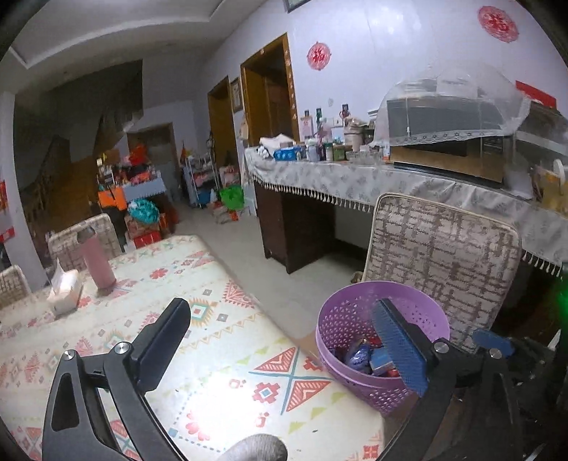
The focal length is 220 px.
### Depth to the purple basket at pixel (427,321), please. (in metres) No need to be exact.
around 0.31 m

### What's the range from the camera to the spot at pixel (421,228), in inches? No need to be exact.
around 18 in

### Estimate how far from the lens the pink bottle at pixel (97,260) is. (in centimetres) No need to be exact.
around 43 cm

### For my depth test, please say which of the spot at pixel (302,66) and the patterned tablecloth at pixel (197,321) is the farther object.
the spot at pixel (302,66)

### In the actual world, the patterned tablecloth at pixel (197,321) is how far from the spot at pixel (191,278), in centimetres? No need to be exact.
around 15 cm

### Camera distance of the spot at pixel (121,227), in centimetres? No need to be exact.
around 226 cm

